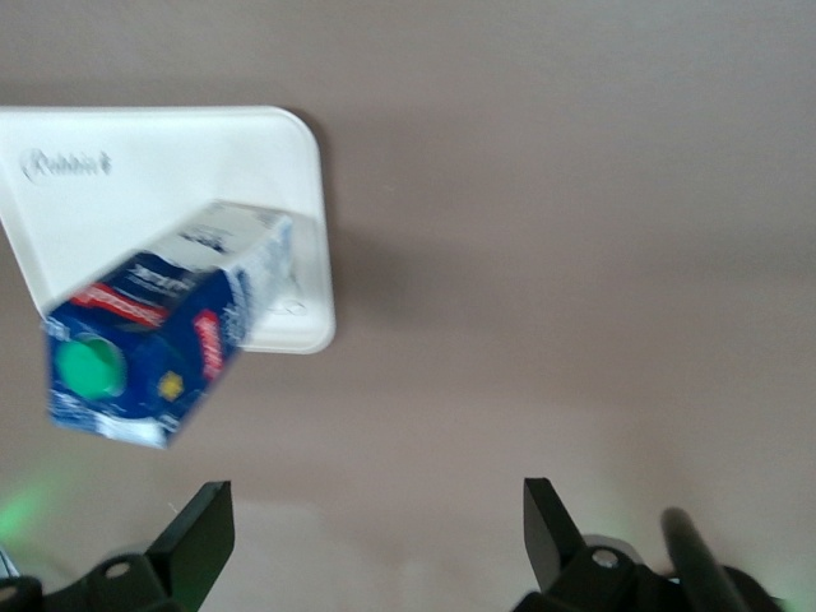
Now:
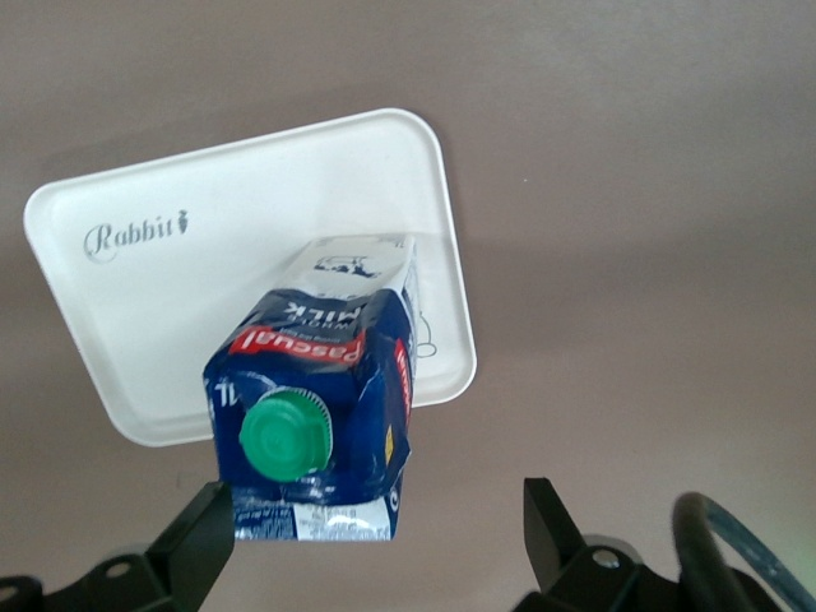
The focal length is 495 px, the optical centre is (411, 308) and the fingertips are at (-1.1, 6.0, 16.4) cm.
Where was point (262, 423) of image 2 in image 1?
[72, 357]
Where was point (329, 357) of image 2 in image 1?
[140, 319]
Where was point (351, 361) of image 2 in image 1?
[156, 326]
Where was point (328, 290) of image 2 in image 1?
[181, 258]
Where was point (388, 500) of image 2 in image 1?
[164, 425]
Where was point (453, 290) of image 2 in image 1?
[320, 265]
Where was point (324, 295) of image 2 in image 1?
[176, 263]
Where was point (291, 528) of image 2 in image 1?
[101, 429]
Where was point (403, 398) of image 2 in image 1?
[204, 355]
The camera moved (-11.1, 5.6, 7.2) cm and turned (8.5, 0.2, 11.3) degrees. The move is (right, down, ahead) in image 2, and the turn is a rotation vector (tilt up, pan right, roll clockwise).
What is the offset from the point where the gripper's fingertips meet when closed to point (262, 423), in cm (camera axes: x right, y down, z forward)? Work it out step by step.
Same point in image 1: (72, 357)
Lens distortion: small
With the camera's turn undone = (72, 357) rotated by (-8.5, -0.2, -11.3) degrees = (81, 502)
Disparity in x = 81 - 262 = -181 px
Pixels from centre = 81 - 411 = -330 px
Depth = (focal length * move right - pixels from centre * move ahead) / disparity = (495 * (-11.1) - (-330) * 7.2) / (-181) = (-5494.5 - (-2376)) / (-181) = -3118.5 / (-181) = 17.2 cm
Right of the camera = (x - centre x) * depth / focal length = (262 - 411) * 17.2 / 495 = -5.2 cm
Down from the camera = (y - centre y) * depth / focal length = (423 - 308) * 17.2 / 495 = 4.0 cm
Offset = (right, down, depth) - fingertips = (-5.2, 4.0, 17.2) - (-1.1, 6.0, 16.4) = (-4.1, -2.0, 0.8) cm
If I closed now, would that point be between the fingertips? no
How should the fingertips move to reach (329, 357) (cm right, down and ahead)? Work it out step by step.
Same point in image 1: (140, 319)
Lens distortion: small
With the camera's turn undone = (140, 319) rotated by (-8.5, -0.2, -11.3) degrees = (147, 448)
Disparity in x = 147 - 329 = -182 px
Pixels from centre = 147 - 411 = -264 px
Depth = (focal length * move right - pixels from centre * move ahead) / disparity = (495 * (-11.1) - (-264) * 7.2) / (-182) = (-5494.5 - (-1900.8)) / (-182) = -3593.7 / (-182) = 19.7 cm
Right of the camera = (x - centre x) * depth / focal length = (329 - 411) * 19.7 / 495 = -3.3 cm
Down from the camera = (y - centre y) * depth / focal length = (357 - 308) * 19.7 / 495 = 2.0 cm
Offset = (right, down, depth) - fingertips = (-3.3, 2.0, 19.7) - (-1.1, 6.0, 16.4) = (-2.2, -4.0, 3.3) cm
If I closed now, would that point be between the fingertips? no
